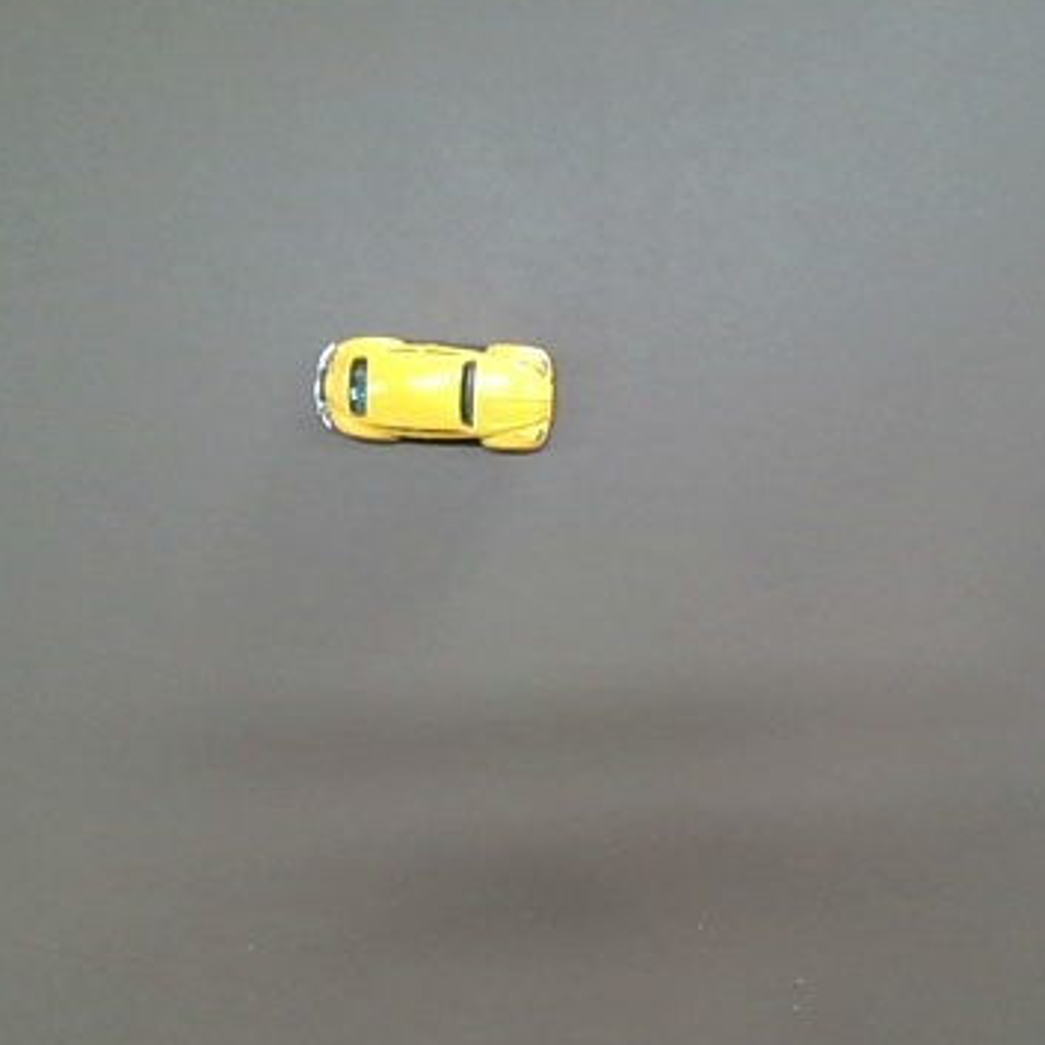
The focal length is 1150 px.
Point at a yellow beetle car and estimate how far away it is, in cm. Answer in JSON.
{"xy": [383, 392], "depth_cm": 52.2}
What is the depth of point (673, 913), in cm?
59.8
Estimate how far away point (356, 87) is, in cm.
52.5
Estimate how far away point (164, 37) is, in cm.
52.1
